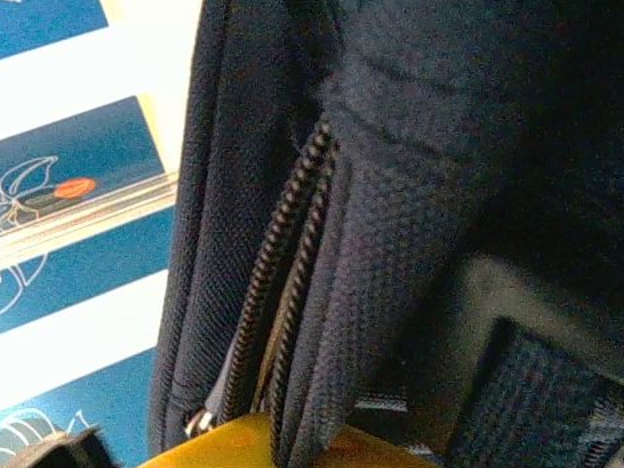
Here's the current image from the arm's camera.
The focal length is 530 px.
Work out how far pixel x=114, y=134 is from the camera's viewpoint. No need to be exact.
~65 centimetres
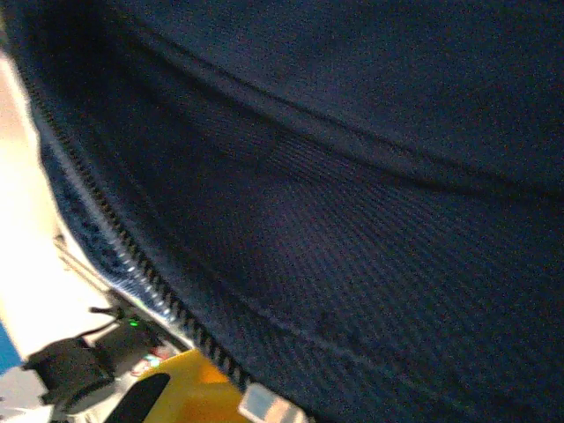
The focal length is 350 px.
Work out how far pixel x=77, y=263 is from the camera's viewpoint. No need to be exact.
~63 centimetres
